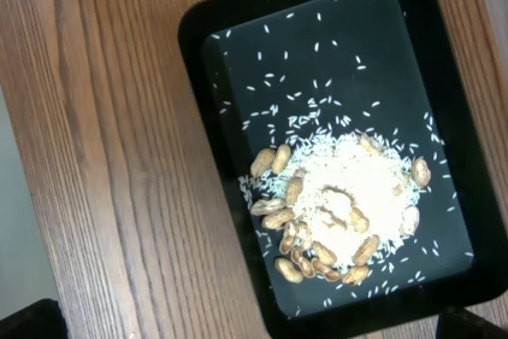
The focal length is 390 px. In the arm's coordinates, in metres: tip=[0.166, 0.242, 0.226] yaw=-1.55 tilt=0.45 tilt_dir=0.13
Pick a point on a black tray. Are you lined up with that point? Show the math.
Black tray: at (383, 21)
Spot straight below the gripper: (264, 221)
Offset right in the image ≈ 0.095 m
Offset up in the image ≈ 0.164 m
Image right, in the arm's axes = (cos(yaw), sin(yaw)) = (cos(-1.55), sin(-1.55)) = (0.021, -1.000)
Image up, in the arm's axes = (-sin(yaw), cos(yaw)) = (1.000, 0.021)
Move = offset right × image right + offset up × image up = 0.095 × (0.021, -1.000) + 0.164 × (1.000, 0.021) = (0.166, -0.092) m
Goal = tip + move = (0.166, 0.242) + (0.166, -0.092) = (0.332, 0.150) m
Length of the move = √(0.166² + (-0.092)²) = 0.190 m
Lined up (within 0.02 m)? 0.190 ≥ 0.02, so no
